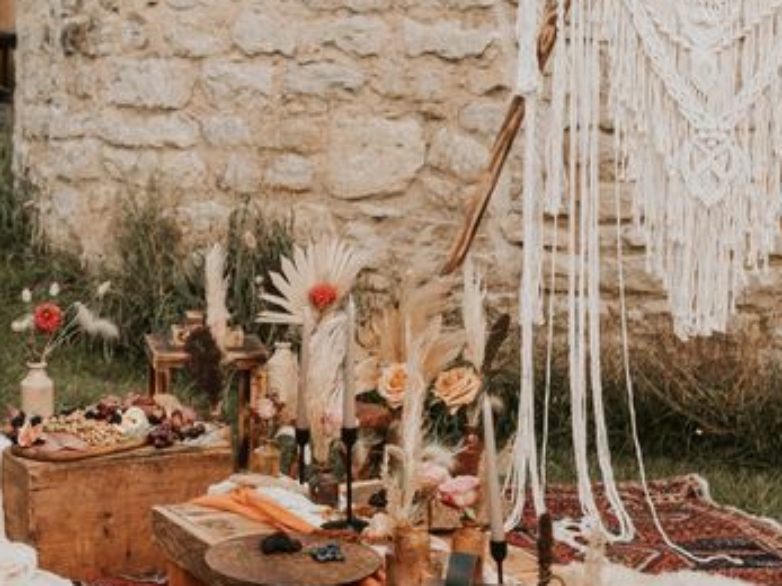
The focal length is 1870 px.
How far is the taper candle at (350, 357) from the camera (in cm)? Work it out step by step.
Endpoints: (349, 299), (349, 429)
Real size ≈ 32.9 cm
Apparent size = 429 - 299 = 130 px
Distance = focal length × real size / apparent size = 1870 × 32.9 / 130 = 473.3 cm
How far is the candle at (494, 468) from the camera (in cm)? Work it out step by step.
Endpoints: (484, 394), (499, 543)
Real size ≈ 33.6 cm
Apparent size = √((499 - 484)² + (543 - 394)²) = 150 px
Distance = focal length × real size / apparent size = 1870 × 33.6 / 150 = 418.9 cm
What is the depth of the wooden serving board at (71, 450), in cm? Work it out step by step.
Endpoints: (10, 452), (148, 447)
Real size ≈ 41.3 cm
Apparent size = √((148 - 10)² + (452 - 447)²) = 138 px
Distance = focal length × real size / apparent size = 1870 × 41.3 / 138 = 559.6 cm
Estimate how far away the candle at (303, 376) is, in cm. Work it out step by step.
Endpoints: (307, 317), (302, 436)
Real size ≈ 34.1 cm
Apparent size = √((307 - 302)² + (436 - 317)²) = 119 px
Distance = focal length × real size / apparent size = 1870 × 34.1 / 119 = 535.9 cm
